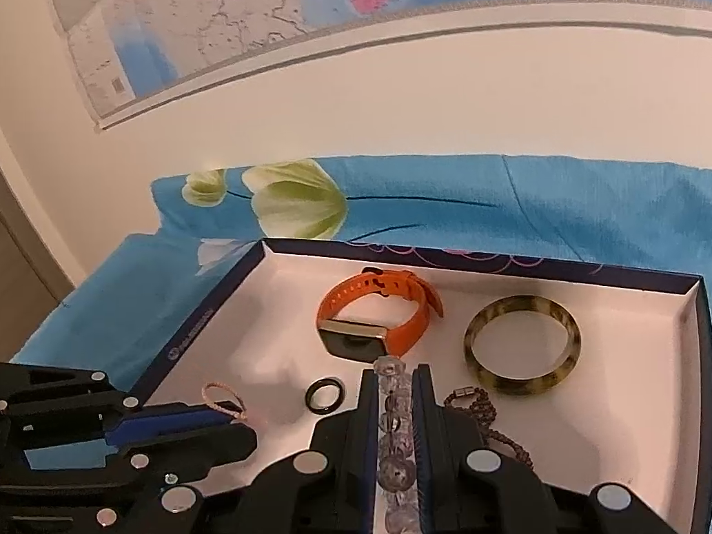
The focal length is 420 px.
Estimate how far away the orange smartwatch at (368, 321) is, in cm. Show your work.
Actual size ≈ 6.7 cm
Edges: (330, 353), (420, 278)
Size in pixels = sqrt((420 - 330)^2 + (353 - 278)^2) = 117 px
Depth = focal length * actual size / size in pixels = 420 * 6.7 / 117 = 24.1 cm
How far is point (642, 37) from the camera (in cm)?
18.9
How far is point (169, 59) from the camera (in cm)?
35.9
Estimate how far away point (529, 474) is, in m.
0.073
